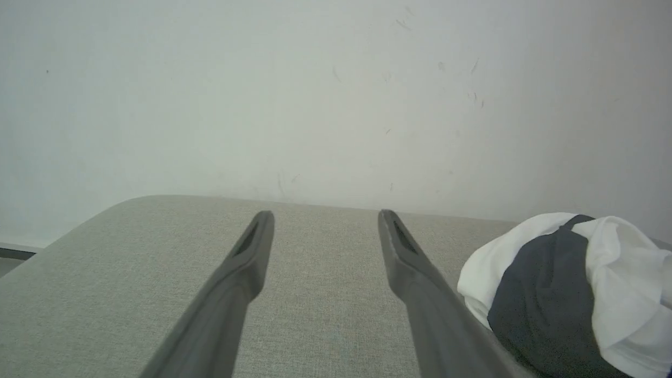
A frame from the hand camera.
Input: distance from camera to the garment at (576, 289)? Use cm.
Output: Depth: 19.1 cm.
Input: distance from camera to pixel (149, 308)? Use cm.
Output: Depth: 26.4 cm.
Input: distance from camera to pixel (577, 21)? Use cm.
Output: Depth: 45.0 cm.
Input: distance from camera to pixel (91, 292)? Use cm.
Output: Depth: 27.9 cm.
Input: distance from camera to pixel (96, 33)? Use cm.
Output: Depth: 51.2 cm.
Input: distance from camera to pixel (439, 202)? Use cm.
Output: Depth: 64.1 cm.
